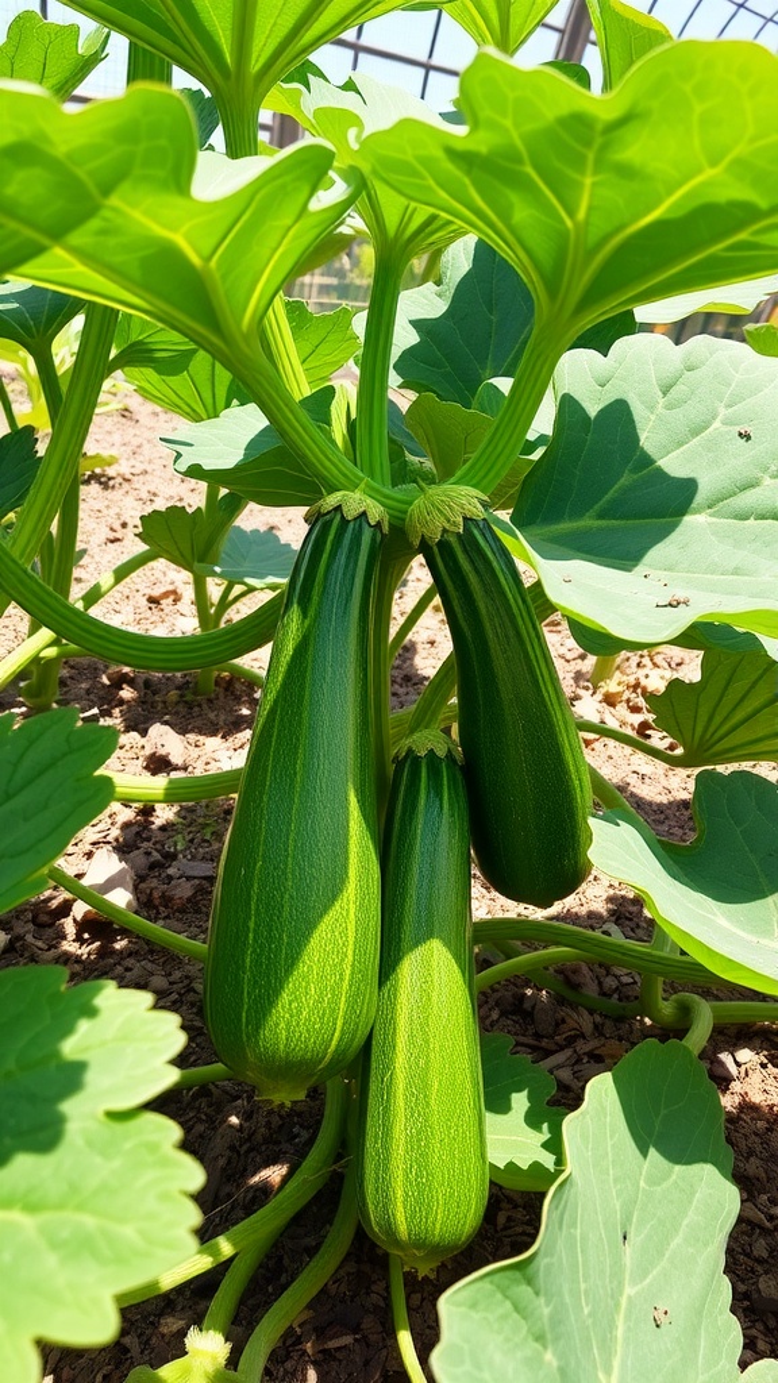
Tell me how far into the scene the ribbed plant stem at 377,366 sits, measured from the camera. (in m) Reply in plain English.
The ribbed plant stem at 377,366 appears at a camera distance of 0.59 m.
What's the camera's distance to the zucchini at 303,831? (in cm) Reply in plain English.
Looking through the camera, the zucchini at 303,831 is about 50 cm away.
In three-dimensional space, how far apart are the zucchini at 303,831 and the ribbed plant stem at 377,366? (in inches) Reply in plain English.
Going straight from the zucchini at 303,831 to the ribbed plant stem at 377,366 covers 8 in.
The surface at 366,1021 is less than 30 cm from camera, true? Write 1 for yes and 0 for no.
0
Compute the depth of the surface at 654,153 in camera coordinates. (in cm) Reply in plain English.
From the lens, the surface at 654,153 is about 45 cm away.
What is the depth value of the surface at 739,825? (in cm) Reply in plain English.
The camera is separated from the surface at 739,825 by 61 cm.
